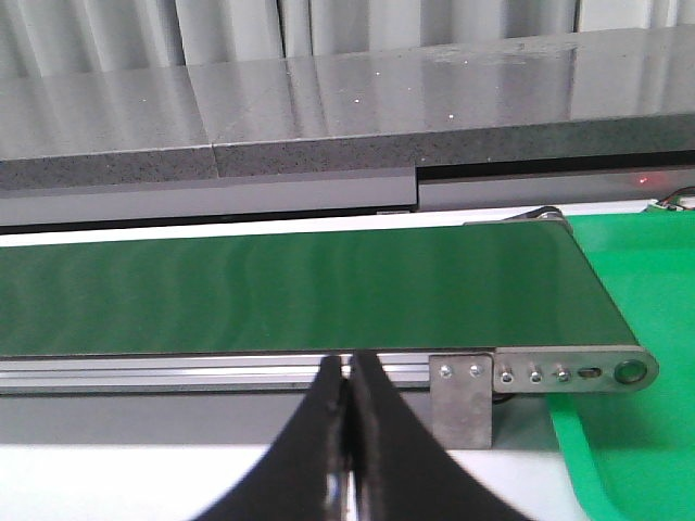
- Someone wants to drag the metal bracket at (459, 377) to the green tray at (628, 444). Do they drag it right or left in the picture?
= right
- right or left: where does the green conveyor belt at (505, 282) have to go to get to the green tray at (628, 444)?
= right
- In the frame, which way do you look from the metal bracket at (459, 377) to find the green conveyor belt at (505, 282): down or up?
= up
